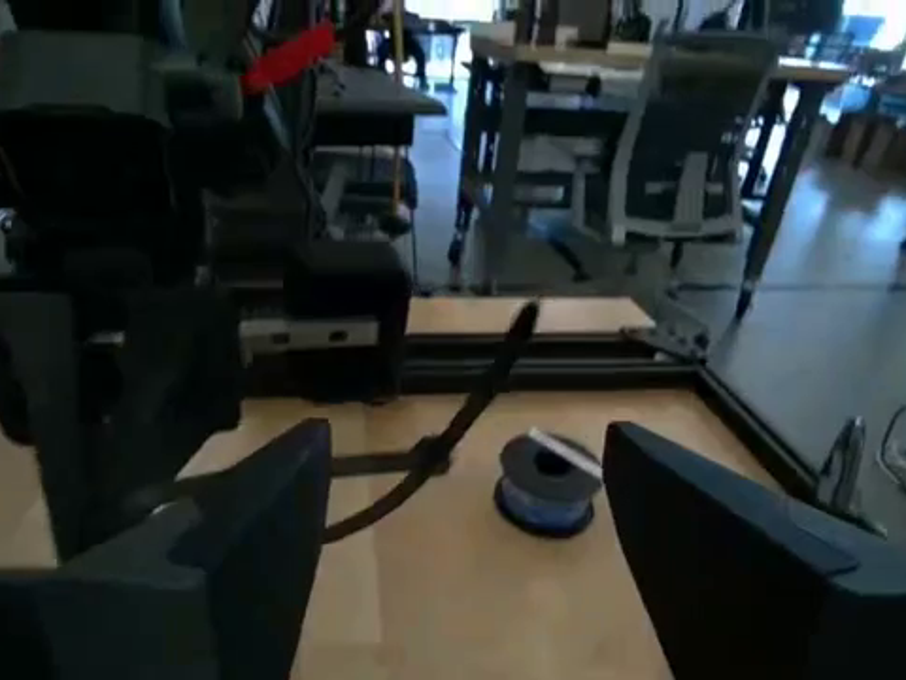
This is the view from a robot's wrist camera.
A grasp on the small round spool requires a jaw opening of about 2.6 inches.
